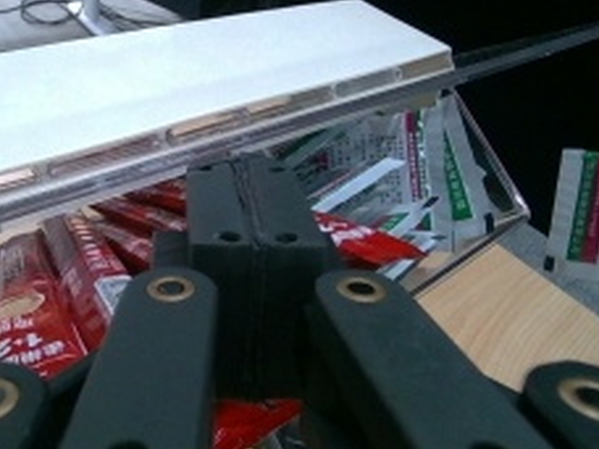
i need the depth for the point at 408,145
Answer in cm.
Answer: around 28 centimetres
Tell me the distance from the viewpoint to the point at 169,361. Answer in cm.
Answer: around 6 centimetres
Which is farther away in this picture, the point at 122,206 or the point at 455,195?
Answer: the point at 455,195
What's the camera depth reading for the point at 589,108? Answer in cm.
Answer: around 131 centimetres
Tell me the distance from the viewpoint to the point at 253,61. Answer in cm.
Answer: around 24 centimetres
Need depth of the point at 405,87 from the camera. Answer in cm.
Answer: around 27 centimetres
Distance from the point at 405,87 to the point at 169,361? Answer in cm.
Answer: around 23 centimetres
